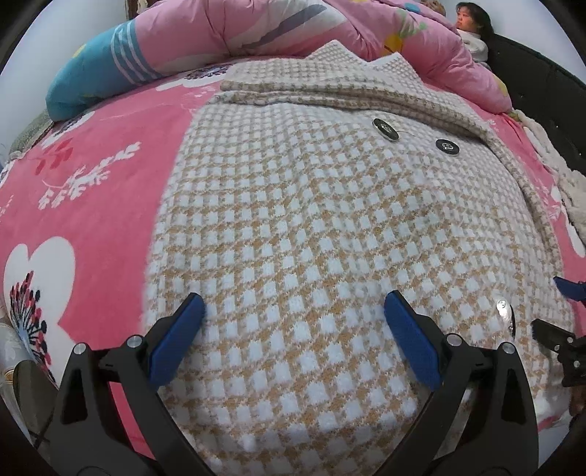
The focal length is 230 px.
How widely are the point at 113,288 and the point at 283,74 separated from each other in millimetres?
317

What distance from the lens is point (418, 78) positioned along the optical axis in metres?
0.342

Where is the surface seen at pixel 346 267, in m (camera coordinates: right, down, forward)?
(0.026, 0.017, 0.108)

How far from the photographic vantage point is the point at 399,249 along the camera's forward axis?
12.1cm

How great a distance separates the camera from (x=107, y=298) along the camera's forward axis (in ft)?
0.335

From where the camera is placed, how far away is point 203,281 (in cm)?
11.1

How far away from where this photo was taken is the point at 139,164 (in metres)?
0.175

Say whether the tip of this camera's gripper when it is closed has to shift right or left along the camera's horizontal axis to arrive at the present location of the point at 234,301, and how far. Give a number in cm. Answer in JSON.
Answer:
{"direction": "left", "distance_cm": 3.0}

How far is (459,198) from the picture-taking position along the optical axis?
139 millimetres

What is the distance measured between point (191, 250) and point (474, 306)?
162mm

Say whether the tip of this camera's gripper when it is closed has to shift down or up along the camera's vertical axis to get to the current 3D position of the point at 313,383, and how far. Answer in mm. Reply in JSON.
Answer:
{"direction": "down", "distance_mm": 27}

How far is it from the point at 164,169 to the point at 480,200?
0.275m

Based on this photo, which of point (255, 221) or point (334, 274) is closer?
point (334, 274)

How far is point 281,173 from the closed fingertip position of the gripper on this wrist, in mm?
81

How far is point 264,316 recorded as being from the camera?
98 mm

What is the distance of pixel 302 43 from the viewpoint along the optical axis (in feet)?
1.397

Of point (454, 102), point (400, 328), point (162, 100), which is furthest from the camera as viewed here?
point (162, 100)

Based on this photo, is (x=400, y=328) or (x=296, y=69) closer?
(x=400, y=328)

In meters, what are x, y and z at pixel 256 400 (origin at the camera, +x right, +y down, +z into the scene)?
(-0.016, 0.071, 0.075)

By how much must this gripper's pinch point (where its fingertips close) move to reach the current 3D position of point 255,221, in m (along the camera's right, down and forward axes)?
(-0.024, -0.042, 0.003)

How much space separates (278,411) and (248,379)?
1.9 centimetres

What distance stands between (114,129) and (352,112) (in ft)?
1.128

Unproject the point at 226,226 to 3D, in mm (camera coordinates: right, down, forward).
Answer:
(-41, -4, 131)

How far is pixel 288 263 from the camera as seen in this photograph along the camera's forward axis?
0.112 metres

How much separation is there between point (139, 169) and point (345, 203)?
0.612ft

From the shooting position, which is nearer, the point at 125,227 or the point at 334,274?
the point at 334,274

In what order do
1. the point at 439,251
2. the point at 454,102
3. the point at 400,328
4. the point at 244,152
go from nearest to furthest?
the point at 400,328, the point at 439,251, the point at 244,152, the point at 454,102
